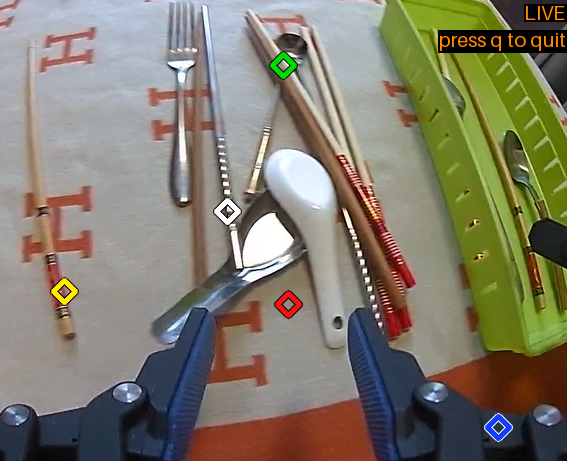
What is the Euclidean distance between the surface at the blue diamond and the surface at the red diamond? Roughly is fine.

~15 cm

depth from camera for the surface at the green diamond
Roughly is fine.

~25 cm

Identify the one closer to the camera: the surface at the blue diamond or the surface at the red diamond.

the surface at the blue diamond

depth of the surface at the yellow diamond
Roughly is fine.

~19 cm

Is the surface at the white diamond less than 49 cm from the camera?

yes

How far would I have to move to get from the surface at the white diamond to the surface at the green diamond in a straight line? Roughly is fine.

~11 cm

